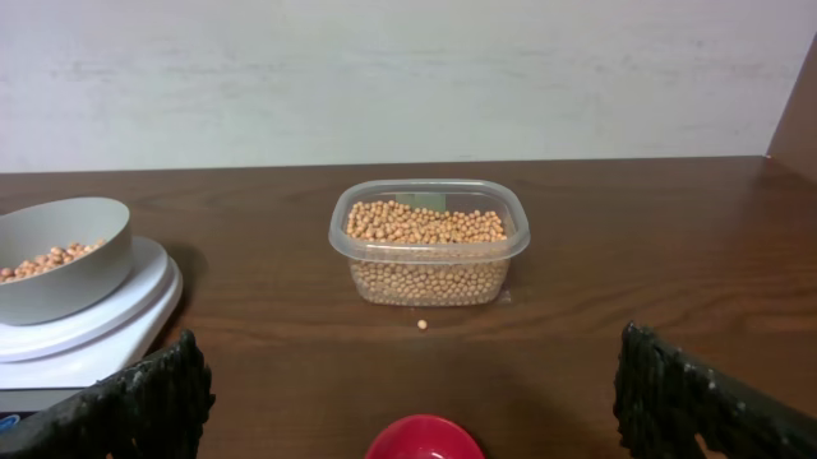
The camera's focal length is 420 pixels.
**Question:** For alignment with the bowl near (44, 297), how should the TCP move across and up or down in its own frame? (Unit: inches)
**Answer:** left: 9.3 inches, then down: 3.2 inches

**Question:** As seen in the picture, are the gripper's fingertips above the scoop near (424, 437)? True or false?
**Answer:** true

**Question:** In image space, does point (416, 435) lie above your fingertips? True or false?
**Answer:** false

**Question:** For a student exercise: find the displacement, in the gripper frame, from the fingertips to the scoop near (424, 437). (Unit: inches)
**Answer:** right: 0.4 inches, then down: 5.0 inches, then forward: 3.3 inches

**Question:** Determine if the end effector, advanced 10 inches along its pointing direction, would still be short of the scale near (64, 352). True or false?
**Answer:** false

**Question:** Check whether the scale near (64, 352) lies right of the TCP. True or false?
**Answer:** false

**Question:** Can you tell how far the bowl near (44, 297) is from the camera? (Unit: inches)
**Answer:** approx. 10.6 inches

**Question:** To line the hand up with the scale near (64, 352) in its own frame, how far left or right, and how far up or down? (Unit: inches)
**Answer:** left: 9.4 inches, then down: 5.0 inches

